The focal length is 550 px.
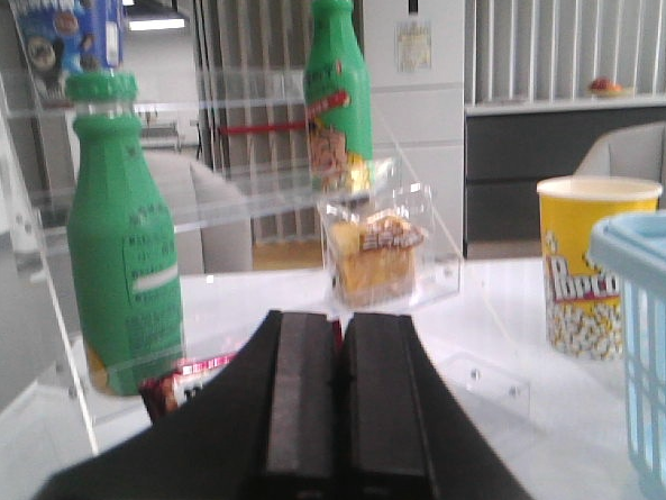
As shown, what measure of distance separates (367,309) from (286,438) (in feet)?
1.374

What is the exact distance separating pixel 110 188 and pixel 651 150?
1.657 metres

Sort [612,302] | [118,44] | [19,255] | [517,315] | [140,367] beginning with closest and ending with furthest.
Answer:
[140,367] → [19,255] → [118,44] → [612,302] → [517,315]

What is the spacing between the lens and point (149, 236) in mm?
356

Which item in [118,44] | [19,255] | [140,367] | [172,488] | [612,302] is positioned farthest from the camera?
[612,302]

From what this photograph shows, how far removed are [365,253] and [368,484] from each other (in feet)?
1.331

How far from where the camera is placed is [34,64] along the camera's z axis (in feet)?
1.452

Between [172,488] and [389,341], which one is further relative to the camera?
[389,341]

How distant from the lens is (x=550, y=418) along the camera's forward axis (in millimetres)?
495

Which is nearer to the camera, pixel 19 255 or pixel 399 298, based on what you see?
pixel 19 255

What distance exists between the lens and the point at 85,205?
0.347 m

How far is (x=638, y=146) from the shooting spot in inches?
62.79

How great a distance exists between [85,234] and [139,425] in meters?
0.245

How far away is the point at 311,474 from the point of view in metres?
0.072

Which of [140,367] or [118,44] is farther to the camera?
[118,44]

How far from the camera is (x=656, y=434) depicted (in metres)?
0.369

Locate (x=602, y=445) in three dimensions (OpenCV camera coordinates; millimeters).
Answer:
(219, 158, 455)

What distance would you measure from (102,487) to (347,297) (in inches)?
16.77

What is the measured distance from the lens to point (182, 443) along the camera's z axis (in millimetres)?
73

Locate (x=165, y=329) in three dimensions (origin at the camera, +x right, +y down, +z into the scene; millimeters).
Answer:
(-112, 53, 375)

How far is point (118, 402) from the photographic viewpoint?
0.367 metres

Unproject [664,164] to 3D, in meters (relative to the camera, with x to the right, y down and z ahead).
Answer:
(0.949, -0.245, 1.570)

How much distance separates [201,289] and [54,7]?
53.4 centimetres
